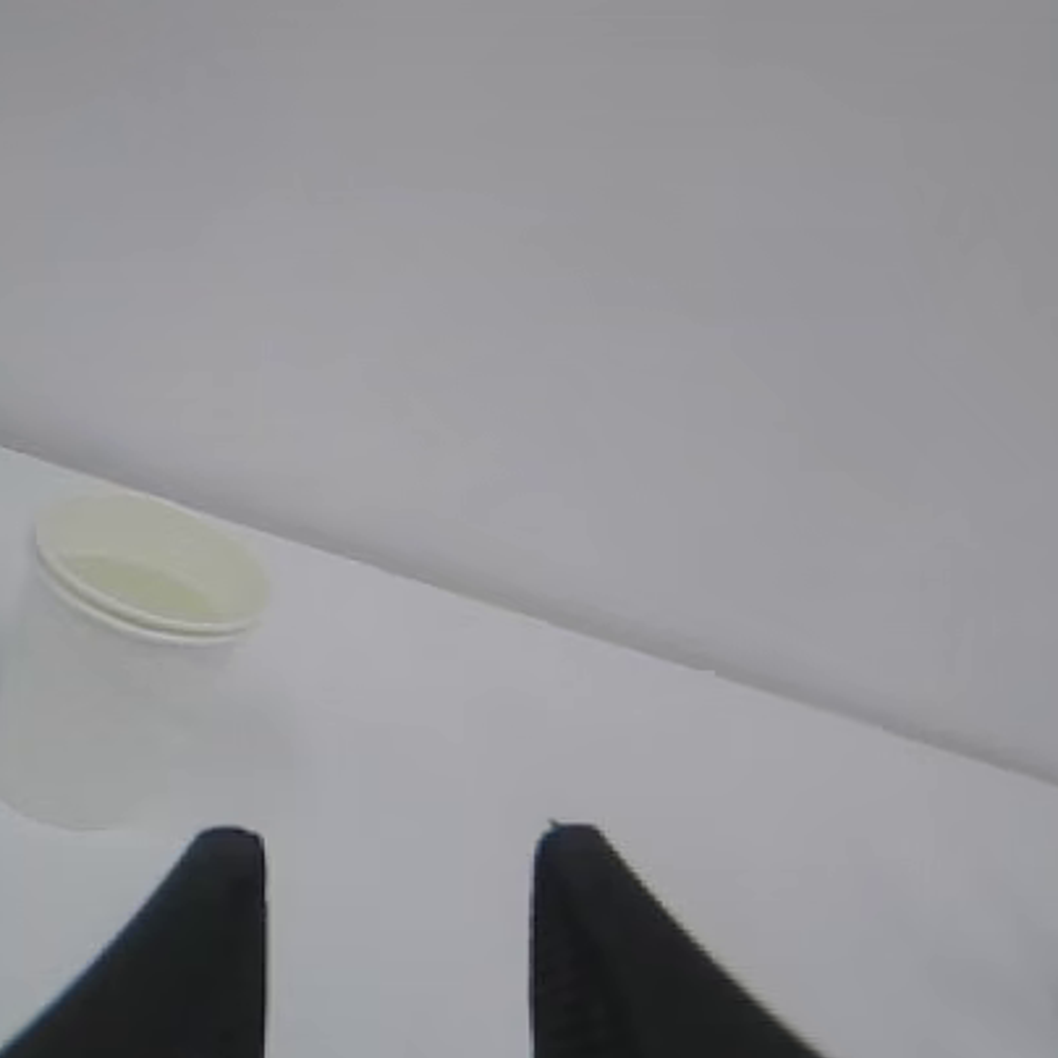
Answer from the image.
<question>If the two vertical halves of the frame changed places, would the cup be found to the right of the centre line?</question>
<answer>Yes</answer>
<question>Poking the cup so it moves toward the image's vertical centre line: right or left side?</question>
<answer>Left</answer>
